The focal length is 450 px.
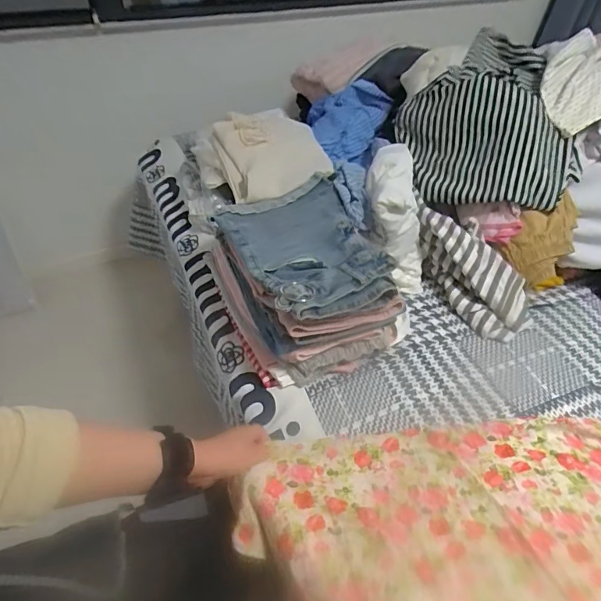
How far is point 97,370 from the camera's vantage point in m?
1.769

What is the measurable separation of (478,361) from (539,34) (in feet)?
5.333

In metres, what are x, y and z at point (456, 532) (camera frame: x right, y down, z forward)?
(0.183, 0.271, 0.528)

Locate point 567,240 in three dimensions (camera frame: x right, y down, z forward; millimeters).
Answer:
(449, -102, 761)

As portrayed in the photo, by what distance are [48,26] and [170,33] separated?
29.1cm

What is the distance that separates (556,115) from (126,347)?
1567 millimetres

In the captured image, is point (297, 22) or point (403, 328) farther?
point (297, 22)

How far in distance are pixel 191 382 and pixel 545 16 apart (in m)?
1.970

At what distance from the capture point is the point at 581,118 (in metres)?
0.792

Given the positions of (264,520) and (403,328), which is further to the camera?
(403,328)

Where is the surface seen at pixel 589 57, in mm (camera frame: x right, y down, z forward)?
(543, -456, 848)

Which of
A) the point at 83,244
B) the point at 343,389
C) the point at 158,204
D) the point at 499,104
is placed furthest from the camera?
the point at 83,244

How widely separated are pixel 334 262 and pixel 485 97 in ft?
1.523

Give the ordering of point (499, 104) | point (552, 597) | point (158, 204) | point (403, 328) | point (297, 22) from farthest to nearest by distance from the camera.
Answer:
point (297, 22), point (158, 204), point (499, 104), point (403, 328), point (552, 597)

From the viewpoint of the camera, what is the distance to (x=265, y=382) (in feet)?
2.240

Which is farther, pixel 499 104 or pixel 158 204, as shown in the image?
pixel 158 204

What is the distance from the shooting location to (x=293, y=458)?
0.566 m

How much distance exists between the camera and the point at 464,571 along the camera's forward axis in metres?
0.496

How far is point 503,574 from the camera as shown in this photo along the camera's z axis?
19.39 inches

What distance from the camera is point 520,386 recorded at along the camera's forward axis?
2.247 ft

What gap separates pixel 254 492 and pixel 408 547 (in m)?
0.186

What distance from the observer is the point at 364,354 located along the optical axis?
0.679 m

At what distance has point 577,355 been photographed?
2.424 ft
